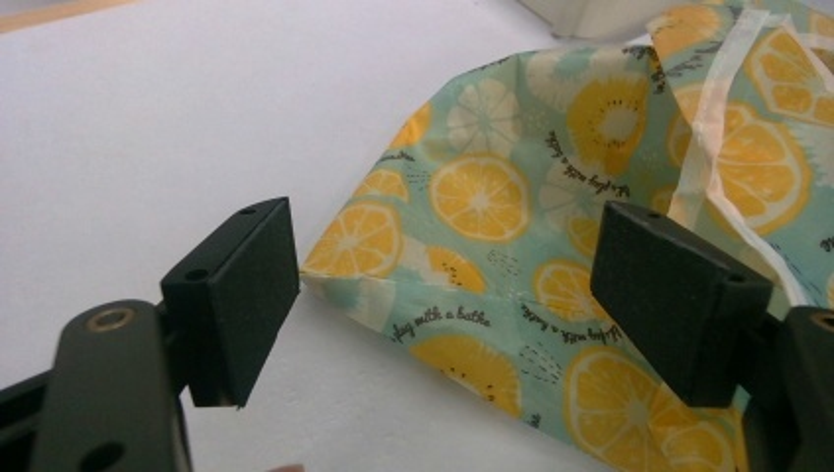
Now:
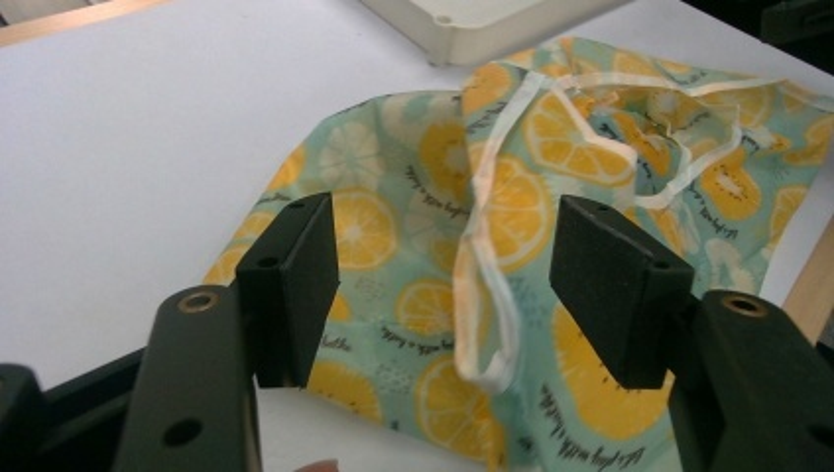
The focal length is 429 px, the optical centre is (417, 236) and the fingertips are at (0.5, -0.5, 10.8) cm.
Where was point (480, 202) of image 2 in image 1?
[707, 151]
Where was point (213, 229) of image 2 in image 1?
[328, 185]
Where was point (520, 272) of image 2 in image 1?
[772, 237]
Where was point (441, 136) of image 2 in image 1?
[601, 96]
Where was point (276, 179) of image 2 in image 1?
[398, 138]
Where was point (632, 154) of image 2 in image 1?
out of view
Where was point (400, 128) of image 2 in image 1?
[548, 87]
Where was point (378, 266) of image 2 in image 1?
[510, 240]
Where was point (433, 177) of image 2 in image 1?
[579, 146]
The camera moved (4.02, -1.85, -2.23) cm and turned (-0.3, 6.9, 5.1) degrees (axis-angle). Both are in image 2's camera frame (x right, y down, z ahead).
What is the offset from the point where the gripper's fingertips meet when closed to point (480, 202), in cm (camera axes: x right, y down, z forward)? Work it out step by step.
Match in image 1: (707, 151)
Lens distortion: small
Without the rotation = (707, 151) rotated by (0.3, -6.9, -5.1) degrees = (629, 133)
Parallax in x = 629 - 480 = 149 px
Pixels from centre = 629 - 417 = 212 px
Depth = (focal length * move right - pixels from centre * move ahead) / parallax = (429 * 4.02 - 212 * (-2.23)) / 149 = (1724.58 - (-472.76)) / 149 = 2197.34 / 149 = 14.7 cm
Right of the camera = (x - centre x) * depth / focal length = (480 - 417) * 14.7 / 429 = 2.2 cm
Down from the camera = (y - centre y) * depth / focal length = (202 - 236) * 14.7 / 429 = -1.2 cm
Offset = (right, down, depth) - fingertips = (2.2, -1.2, 14.7) - (0.5, -0.5, 10.8) = (1.7, -0.7, 3.9) cm
Would closing now pinch that exact spot? no
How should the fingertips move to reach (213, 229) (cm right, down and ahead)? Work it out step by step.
Match in image 1: (328, 185)
Lens distortion: small
Without the rotation = (328, 185) rotated by (0.3, -6.9, -5.1) degrees = (268, 192)
Parallax in x = 268 - 213 = 55 px
Pixels from centre = 268 - 417 = -149 px
Depth = (focal length * move right - pixels from centre * move ahead) / parallax = (429 * 4.02 - (-149) * (-2.23)) / 55 = (1724.58 - 332.27) / 55 = 1392.31 / 55 = 25.3 cm
Right of the camera = (x - centre x) * depth / focal length = (213 - 417) * 25.3 / 429 = -12.0 cm
Down from the camera = (y - centre y) * depth / focal length = (229 - 236) * 25.3 / 429 = -0.4 cm
Offset = (right, down, depth) - fingertips = (-12.0, -0.4, 25.3) - (0.5, -0.5, 10.8) = (-12.5, 0.1, 14.5) cm
Would closing now pinch that exact spot? no
